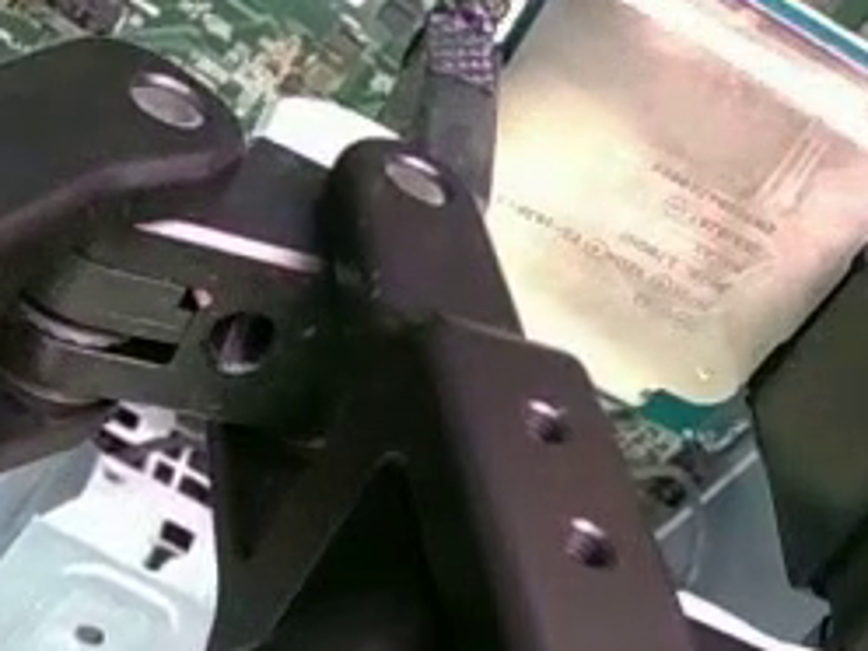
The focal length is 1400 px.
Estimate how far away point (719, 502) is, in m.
0.35
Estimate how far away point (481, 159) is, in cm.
12.4
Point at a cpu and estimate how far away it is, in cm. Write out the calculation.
Location: (715, 155)
Endpoints: (497, 67), (835, 278)
Size in pixels = sqrt((835 - 497)**2 + (278 - 67)**2) = 398 px
True size ~ 4.3 cm
Depth = focal length * true size / size in pixels = 1400 * 4.3 / 398 = 15.1 cm
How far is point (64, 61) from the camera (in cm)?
10.2
